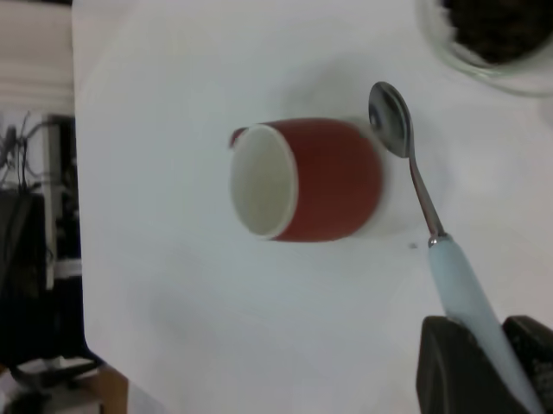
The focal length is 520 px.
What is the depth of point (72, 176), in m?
1.364
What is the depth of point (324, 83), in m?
0.430
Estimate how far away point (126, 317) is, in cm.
77.5
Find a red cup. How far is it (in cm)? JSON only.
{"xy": [319, 177], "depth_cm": 34.2}
